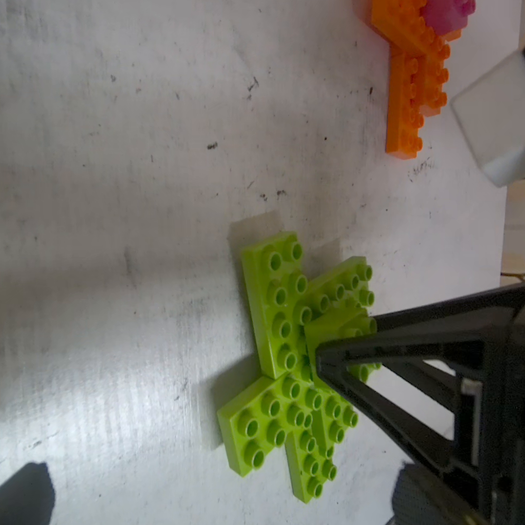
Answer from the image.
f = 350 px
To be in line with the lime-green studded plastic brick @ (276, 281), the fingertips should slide 2.6 centimeters right.
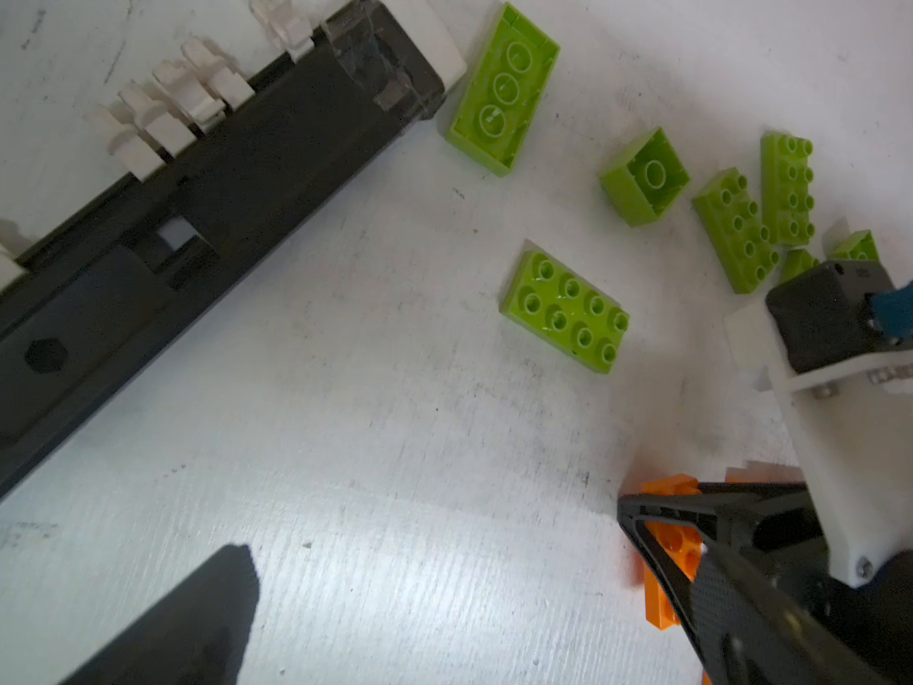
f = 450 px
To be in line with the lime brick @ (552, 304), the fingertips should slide 3.6 centimeters right.
